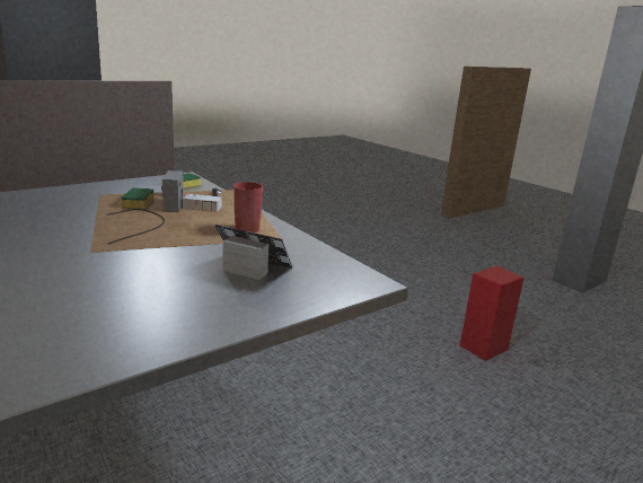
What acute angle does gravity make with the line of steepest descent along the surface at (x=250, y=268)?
approx. 0 deg
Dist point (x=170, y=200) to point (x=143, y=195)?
approx. 9 cm
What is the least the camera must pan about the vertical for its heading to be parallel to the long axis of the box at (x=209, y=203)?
approx. 87 deg
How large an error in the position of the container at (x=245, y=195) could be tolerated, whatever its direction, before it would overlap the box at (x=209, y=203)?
approx. 12 cm
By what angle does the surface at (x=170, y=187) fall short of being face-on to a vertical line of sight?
approx. 90 deg
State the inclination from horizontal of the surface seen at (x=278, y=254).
approx. 54 deg
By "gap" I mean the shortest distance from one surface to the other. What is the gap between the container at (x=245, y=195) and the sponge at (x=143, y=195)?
approx. 27 cm
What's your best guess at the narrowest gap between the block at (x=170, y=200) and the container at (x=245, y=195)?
approx. 18 cm
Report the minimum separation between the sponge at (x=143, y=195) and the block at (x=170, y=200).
approx. 4 cm
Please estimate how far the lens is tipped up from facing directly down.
approx. 69 deg
